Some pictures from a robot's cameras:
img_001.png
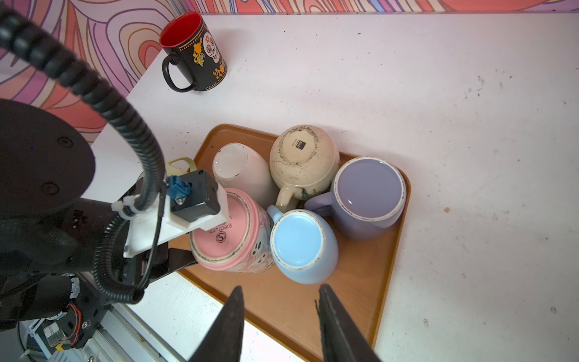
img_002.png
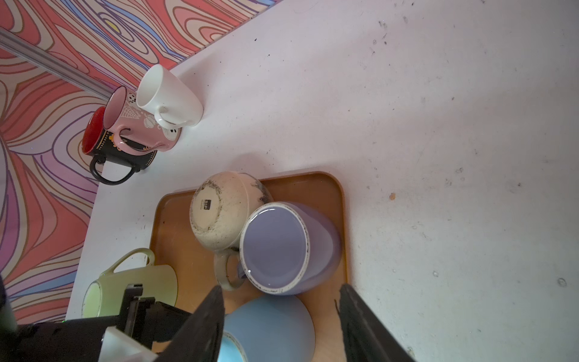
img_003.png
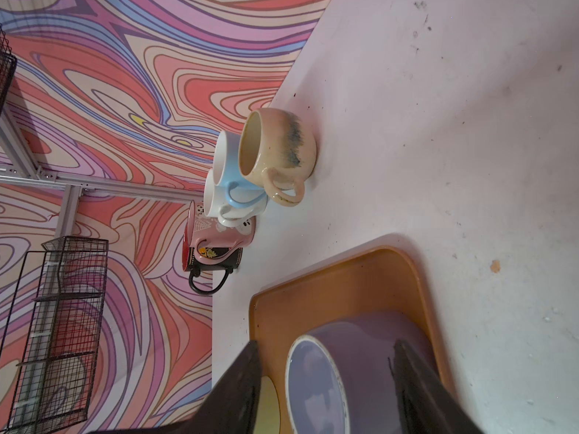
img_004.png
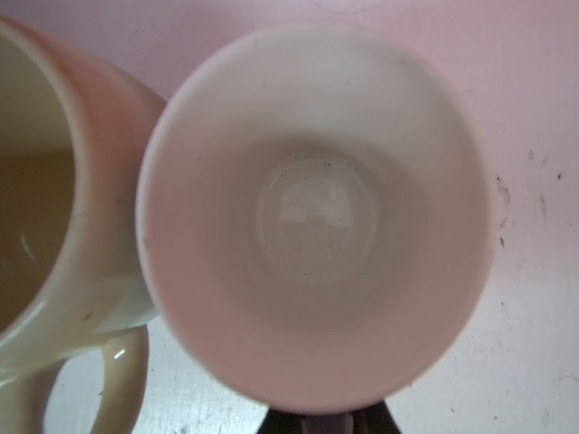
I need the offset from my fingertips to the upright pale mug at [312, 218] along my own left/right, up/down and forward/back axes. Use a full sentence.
Using the gripper's own axes, the move from the fingertips to the upright pale mug at [312, 218] is 0.8 cm to the left, 2.4 cm up and 5.8 cm forward.
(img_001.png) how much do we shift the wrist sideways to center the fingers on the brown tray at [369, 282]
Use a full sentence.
Taken left-right from the claw, the brown tray at [369, 282] is located 11.8 cm to the right.
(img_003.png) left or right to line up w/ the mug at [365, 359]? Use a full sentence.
With the gripper as reference, the mug at [365, 359] sits to the right.
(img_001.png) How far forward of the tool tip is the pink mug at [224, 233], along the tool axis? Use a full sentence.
The gripper's remaining advance to be level with the pink mug at [224, 233] is 11.1 cm.
